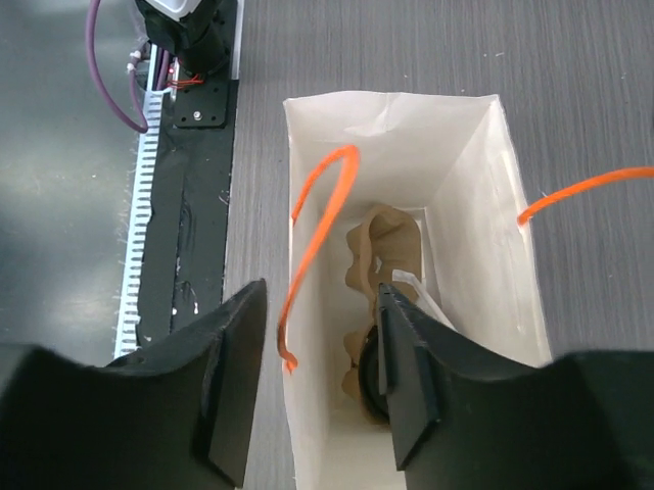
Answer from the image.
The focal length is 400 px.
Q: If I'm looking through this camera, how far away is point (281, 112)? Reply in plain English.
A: The depth is 51.3 centimeters.
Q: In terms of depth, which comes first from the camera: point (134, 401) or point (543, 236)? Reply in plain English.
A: Should be point (134, 401).
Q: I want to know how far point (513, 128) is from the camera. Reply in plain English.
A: 47.7 centimeters from the camera.
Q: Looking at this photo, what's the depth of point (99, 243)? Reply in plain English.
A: Depth: 50.3 centimeters.
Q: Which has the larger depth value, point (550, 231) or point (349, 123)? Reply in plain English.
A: Point (550, 231).
